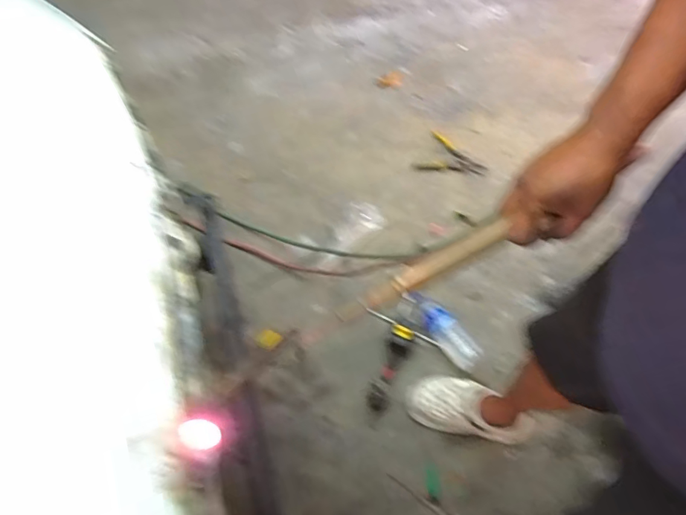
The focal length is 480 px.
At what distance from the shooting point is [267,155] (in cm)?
167.5

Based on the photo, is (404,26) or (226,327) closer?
(226,327)

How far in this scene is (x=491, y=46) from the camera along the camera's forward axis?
1857 mm

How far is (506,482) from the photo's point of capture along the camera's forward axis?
3.783 feet

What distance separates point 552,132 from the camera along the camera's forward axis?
1.534 m

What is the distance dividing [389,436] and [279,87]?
1321 mm

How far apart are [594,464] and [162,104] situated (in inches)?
67.70

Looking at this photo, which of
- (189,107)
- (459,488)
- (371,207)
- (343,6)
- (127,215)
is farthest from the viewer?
(343,6)

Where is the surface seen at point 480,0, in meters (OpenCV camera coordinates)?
(0.570, -1.061, 1.953)

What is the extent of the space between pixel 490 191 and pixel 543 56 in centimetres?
69.6

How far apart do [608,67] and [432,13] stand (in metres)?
0.716

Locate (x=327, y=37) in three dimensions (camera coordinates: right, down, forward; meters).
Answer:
(-0.058, -0.865, 1.903)

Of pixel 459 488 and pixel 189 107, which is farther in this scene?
pixel 189 107

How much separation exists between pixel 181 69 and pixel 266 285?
0.906m

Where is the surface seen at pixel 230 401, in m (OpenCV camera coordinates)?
(-0.115, 0.149, 0.509)

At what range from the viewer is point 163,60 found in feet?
5.794

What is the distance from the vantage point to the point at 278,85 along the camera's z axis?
73.35 inches

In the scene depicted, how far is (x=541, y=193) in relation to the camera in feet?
1.540

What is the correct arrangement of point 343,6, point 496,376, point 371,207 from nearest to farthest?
point 496,376, point 371,207, point 343,6

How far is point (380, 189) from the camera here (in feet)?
5.068

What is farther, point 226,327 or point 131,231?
point 226,327

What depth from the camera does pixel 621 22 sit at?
69.62 inches

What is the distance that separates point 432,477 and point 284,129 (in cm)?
124.5
